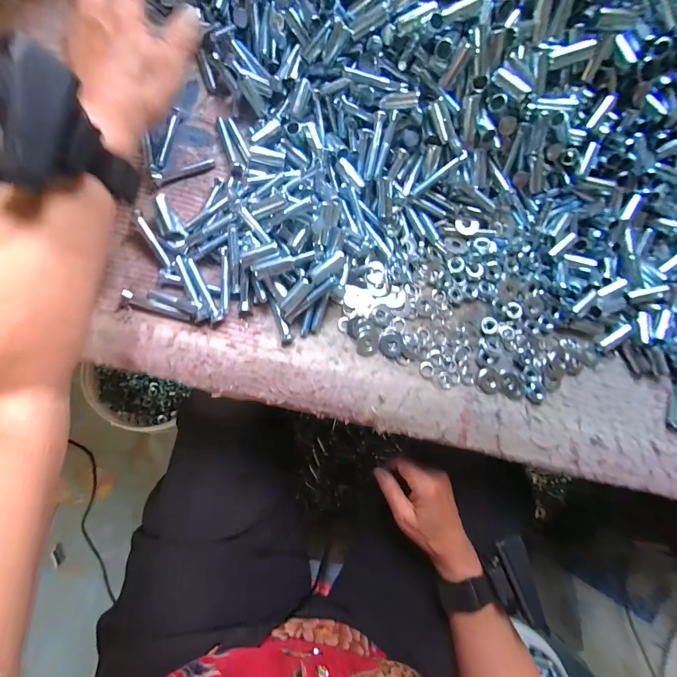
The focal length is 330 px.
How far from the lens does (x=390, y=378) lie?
12.06 inches

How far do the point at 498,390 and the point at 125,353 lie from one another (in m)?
0.341

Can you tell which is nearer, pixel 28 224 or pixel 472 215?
pixel 28 224

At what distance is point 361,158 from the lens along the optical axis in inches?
12.06

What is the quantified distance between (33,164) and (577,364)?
449 millimetres

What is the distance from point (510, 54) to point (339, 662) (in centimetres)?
53.7

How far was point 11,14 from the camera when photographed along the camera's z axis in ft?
1.056

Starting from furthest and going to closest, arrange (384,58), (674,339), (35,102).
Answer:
1. (674,339)
2. (384,58)
3. (35,102)

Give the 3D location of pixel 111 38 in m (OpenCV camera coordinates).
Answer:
(-0.154, -0.203, 0.224)

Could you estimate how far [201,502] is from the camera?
36.7 cm

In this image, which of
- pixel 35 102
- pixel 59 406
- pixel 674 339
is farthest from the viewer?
pixel 674 339

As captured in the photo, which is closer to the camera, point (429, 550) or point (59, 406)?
point (59, 406)

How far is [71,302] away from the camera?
8.21 inches

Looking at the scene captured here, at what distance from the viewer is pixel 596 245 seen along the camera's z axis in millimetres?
338

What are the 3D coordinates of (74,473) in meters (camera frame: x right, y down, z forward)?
(-0.554, 0.284, 0.692)

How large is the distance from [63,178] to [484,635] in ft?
1.587

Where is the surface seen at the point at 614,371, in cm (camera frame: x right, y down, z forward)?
(28.3, 3.4, 33.7)

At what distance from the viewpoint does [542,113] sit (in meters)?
0.289

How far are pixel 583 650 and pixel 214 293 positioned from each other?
882 millimetres

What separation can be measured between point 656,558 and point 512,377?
521 mm

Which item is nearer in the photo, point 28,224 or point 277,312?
point 28,224

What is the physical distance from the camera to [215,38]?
1.035 ft

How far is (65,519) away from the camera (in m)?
0.684
